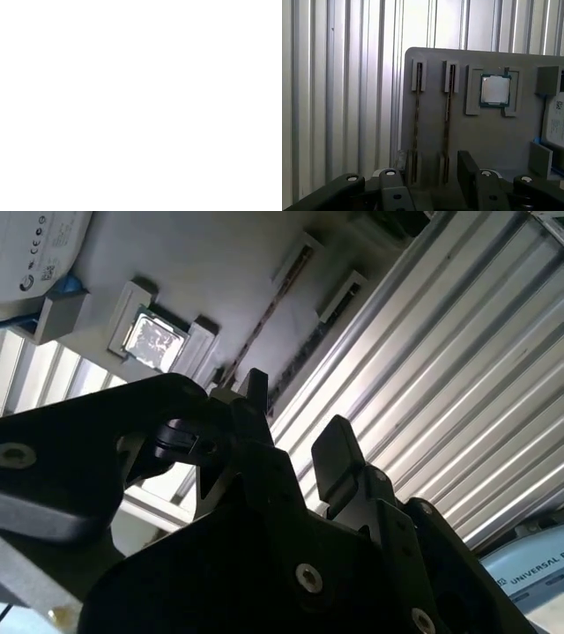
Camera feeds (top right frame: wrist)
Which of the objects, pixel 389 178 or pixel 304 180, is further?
pixel 304 180

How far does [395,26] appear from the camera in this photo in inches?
10.07

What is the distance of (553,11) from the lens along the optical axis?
26.8 centimetres

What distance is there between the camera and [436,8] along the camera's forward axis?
25.7cm

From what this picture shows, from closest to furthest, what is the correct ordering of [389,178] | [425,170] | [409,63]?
[389,178]
[409,63]
[425,170]

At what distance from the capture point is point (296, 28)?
0.25m

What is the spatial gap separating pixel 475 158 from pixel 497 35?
15.2 centimetres

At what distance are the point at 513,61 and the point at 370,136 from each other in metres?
0.19

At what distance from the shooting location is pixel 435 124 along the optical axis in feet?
0.87

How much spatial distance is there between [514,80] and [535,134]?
75 mm

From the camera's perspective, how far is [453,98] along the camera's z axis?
0.26 meters

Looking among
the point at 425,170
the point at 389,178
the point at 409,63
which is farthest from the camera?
the point at 425,170

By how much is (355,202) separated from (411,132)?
0.540 ft

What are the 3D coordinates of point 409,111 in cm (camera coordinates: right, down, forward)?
(-1.6, 0.6, 26.0)

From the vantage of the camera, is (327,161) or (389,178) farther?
(327,161)

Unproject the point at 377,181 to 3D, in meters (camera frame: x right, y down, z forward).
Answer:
(-0.023, 0.038, 0.113)

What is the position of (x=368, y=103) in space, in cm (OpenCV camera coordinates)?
(-6.5, -0.2, 26.5)

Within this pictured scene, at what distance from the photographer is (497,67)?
0.26m

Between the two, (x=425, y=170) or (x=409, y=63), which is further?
(x=425, y=170)

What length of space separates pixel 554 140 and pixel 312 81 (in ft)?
0.93

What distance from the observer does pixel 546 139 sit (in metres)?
0.26

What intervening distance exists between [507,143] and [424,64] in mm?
142

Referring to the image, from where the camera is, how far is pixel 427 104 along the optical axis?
0.26 m
